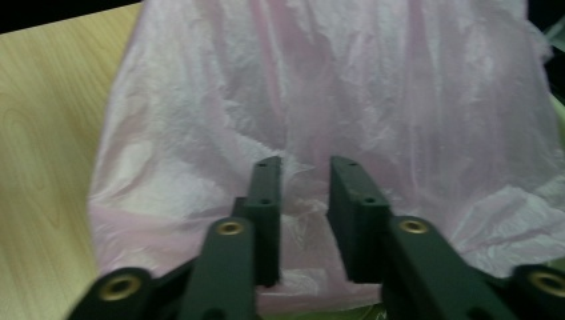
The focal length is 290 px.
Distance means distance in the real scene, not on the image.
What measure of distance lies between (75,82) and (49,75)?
0.033 meters

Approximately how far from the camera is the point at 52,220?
27.7 centimetres

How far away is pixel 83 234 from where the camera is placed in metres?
0.274

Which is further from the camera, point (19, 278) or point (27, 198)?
point (27, 198)

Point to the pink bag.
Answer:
(333, 100)

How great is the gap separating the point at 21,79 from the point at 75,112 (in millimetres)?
91

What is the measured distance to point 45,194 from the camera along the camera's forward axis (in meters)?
0.290

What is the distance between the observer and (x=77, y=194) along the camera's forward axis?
0.966ft

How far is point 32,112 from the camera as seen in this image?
0.337 meters

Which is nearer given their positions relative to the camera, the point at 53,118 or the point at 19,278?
the point at 19,278

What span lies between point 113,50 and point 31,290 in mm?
316

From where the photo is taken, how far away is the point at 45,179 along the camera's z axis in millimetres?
298

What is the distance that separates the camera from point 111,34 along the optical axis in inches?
16.81

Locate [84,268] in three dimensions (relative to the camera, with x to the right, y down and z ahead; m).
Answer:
(-0.178, 0.097, 0.259)

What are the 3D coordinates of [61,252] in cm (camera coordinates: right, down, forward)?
(-20.1, 8.4, 26.3)

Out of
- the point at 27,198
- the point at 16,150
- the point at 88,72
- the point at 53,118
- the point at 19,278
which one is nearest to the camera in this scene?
the point at 19,278

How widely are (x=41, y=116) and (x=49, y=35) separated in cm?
15.4

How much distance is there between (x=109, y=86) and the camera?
37.5 cm
